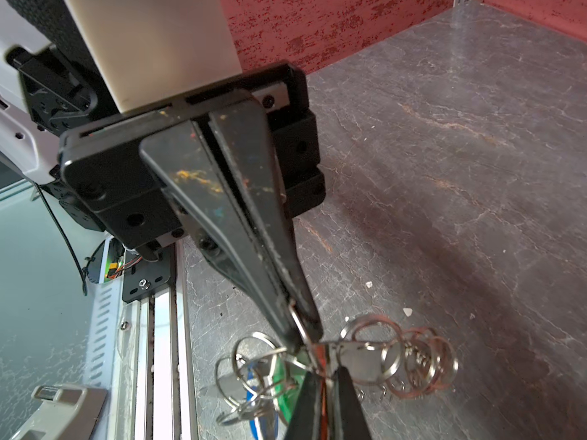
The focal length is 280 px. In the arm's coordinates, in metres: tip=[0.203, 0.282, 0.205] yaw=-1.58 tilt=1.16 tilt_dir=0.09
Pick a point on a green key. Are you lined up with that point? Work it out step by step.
Green key: pixel (286, 387)
Going straight down, the gripper lands at: (369, 437)
Gap right in the image ≈ -0.048 m
Gap up in the image ≈ 0.023 m
Image right, in the arm's axes = (cos(yaw), sin(yaw)) = (cos(-1.58), sin(-1.58)) = (-0.009, -1.000)
Image up, in the arm's axes = (-sin(yaw), cos(yaw)) = (1.000, -0.009)
Move = gap right × image right + gap up × image up = -0.048 × (-0.009, -1.000) + 0.023 × (1.000, -0.009) = (0.023, 0.048) m
New position = tip + move = (0.203, 0.282) + (0.023, 0.048) = (0.226, 0.330) m
Distance to move = √(0.023² + 0.048²) = 0.053 m
Lined up (within 0.02 m)? 0.053 ≥ 0.02, so no
